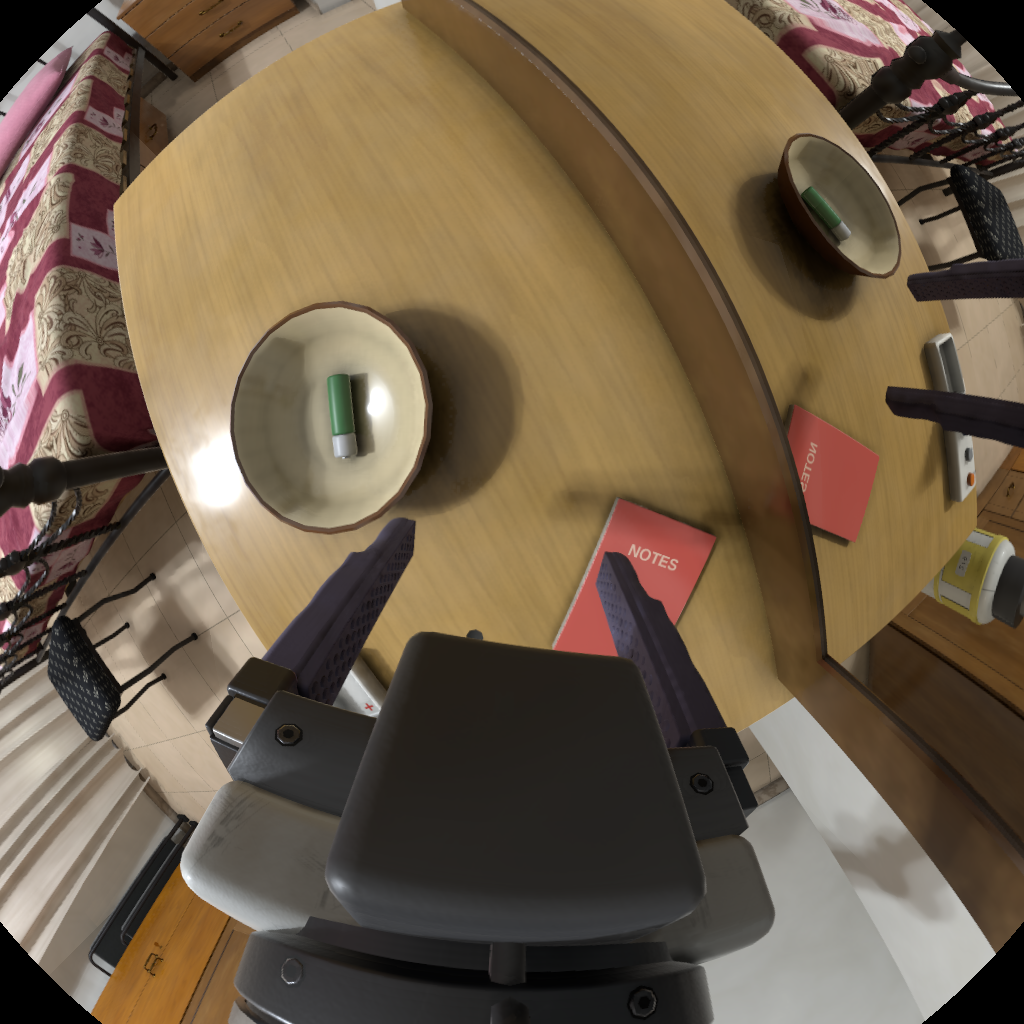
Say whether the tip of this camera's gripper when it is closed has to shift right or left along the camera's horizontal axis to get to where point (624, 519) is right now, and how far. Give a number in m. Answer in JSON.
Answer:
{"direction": "right", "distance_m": 0.070}

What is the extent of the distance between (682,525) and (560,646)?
4.42 inches

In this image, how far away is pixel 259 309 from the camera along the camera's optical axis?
21.2 cm

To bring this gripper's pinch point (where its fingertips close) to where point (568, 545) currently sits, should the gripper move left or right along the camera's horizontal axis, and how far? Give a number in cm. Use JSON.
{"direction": "right", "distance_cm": 3.7}

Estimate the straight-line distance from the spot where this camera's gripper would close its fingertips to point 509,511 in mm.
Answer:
75

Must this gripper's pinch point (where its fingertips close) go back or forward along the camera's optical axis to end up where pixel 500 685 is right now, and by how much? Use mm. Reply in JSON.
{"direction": "back", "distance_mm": 127}

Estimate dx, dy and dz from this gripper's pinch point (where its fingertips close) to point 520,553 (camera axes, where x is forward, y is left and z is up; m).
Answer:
(0.078, -0.007, -0.008)

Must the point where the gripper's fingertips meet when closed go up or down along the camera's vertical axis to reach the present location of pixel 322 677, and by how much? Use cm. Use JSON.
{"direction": "down", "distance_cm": 2.0}

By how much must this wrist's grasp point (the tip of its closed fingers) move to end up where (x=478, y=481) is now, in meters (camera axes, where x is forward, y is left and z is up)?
(0.069, 0.018, 0.036)

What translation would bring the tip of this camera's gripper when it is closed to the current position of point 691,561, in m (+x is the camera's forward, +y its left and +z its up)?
(0.071, -0.119, -0.015)

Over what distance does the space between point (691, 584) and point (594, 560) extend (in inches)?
2.81

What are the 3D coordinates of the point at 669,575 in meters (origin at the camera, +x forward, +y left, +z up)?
(0.241, -0.102, -0.041)

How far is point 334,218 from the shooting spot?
19.9 cm

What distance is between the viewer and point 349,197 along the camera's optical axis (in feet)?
0.640

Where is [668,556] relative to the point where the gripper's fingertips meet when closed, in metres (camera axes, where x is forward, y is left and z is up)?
(0.071, -0.102, -0.011)

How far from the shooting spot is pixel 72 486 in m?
0.279

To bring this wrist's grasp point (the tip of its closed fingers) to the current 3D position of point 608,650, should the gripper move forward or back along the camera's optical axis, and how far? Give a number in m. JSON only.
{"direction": "forward", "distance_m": 0.085}

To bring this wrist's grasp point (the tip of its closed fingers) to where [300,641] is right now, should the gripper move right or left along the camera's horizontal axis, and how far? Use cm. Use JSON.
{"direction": "left", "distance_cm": 4.8}

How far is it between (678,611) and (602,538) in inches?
3.07

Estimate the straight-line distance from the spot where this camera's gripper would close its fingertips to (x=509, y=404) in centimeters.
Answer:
10.0
